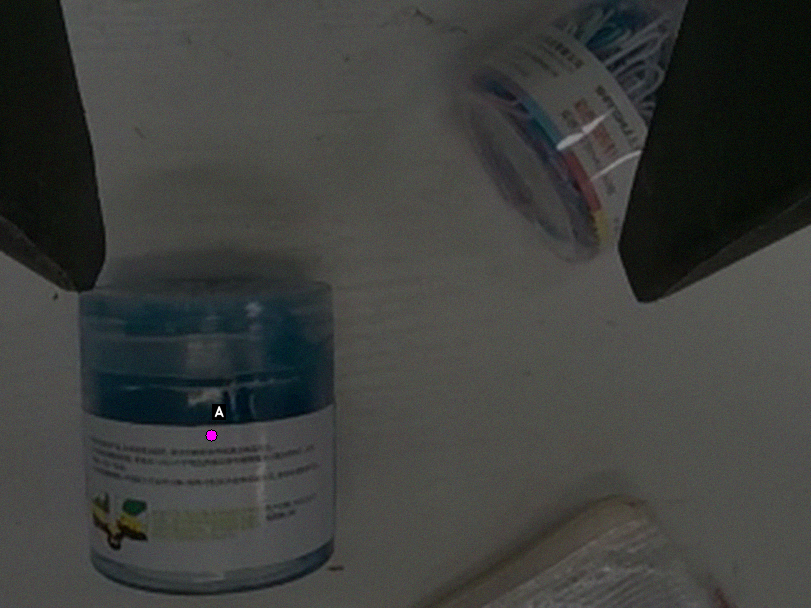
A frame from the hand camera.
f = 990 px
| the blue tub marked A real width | 60 millimetres |
